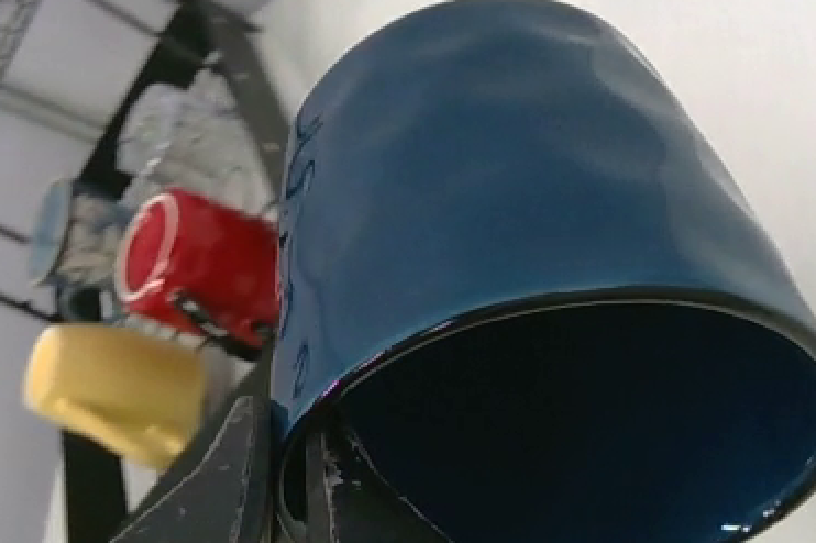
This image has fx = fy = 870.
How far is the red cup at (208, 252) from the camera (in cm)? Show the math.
True size ≈ 8.1 cm
Edge pixels: (182, 333), (224, 206)
Size in pixels = sqrt((224 - 182)^2 + (333 - 206)^2) = 134 px
Depth = focal length * true size / size in pixels = 870 * 8.1 / 134 = 52.6 cm
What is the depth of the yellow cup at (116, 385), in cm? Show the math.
True size ≈ 8.2 cm
Edge pixels: (98, 443), (135, 330)
Size in pixels = sqrt((135 - 98)^2 + (443 - 330)^2) = 119 px
Depth = focal length * true size / size in pixels = 870 * 8.2 / 119 = 59.9 cm
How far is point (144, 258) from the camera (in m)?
0.525
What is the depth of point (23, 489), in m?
0.883
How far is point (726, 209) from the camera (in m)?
0.116
